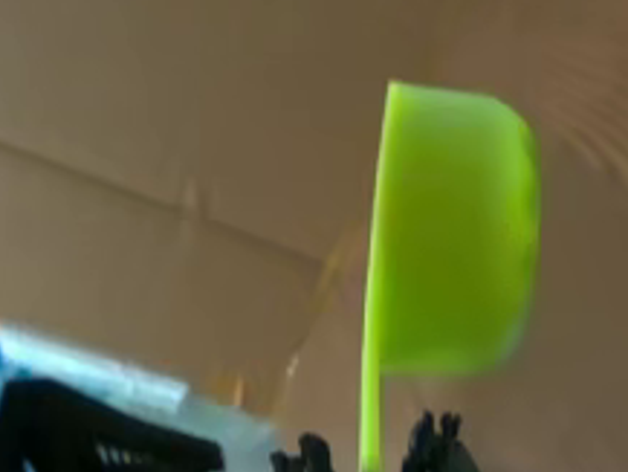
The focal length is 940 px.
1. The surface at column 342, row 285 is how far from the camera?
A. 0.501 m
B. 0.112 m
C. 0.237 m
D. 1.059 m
D. 1.059 m
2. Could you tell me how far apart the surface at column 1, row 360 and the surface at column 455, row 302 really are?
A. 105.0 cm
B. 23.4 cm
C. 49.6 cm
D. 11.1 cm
A. 105.0 cm
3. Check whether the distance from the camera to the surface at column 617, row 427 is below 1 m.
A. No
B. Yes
B. Yes
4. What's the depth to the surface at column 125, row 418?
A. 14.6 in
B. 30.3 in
A. 14.6 in
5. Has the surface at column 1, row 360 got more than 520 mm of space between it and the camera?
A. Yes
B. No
A. Yes
